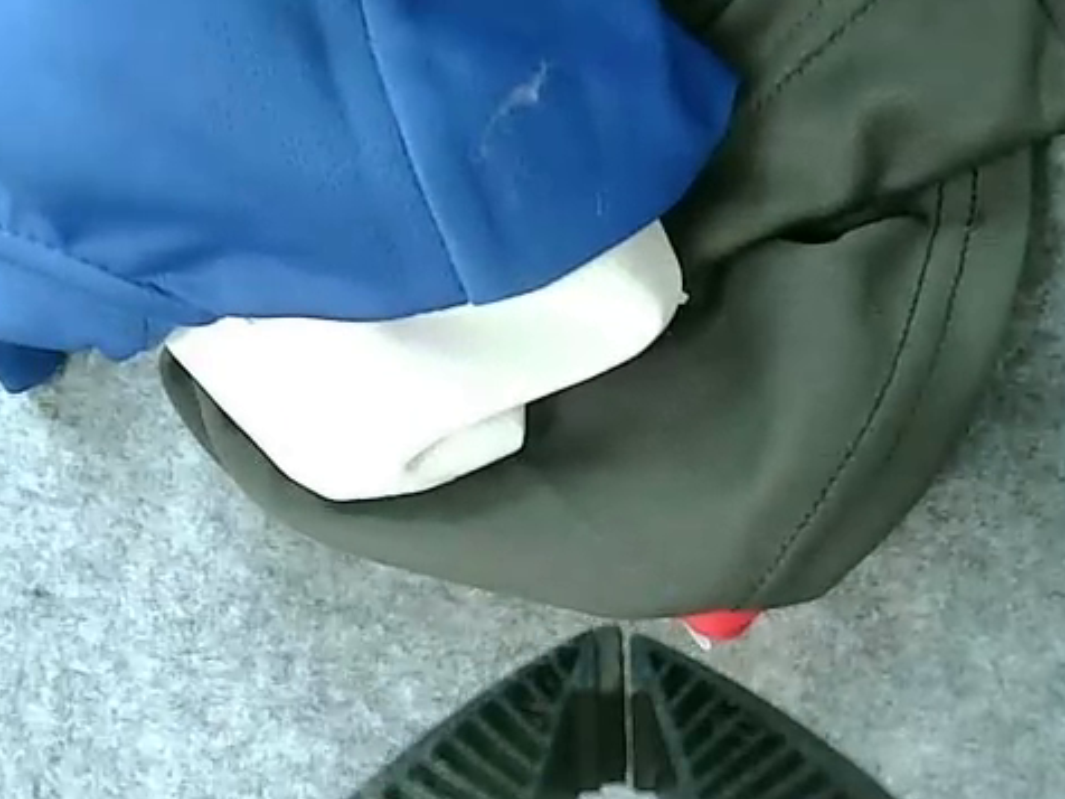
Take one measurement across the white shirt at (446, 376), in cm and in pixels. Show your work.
Real span: about 8.4 cm
Opposite edges: (237, 424), (662, 327)
Span in pixels = sqrt((662 - 237)^2 + (424 - 327)^2) = 436 px
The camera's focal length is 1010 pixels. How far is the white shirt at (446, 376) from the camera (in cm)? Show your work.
Depth = focal length * real span / span in pixels = 1010 * 8.4 / 436 = 19.5 cm
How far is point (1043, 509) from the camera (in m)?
0.203
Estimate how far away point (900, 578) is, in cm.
21.3
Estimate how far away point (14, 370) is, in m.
0.265
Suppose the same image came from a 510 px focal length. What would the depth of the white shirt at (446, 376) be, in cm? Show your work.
Depth = focal length * real span / span in pixels = 510 * 8.4 / 436 = 9.8 cm
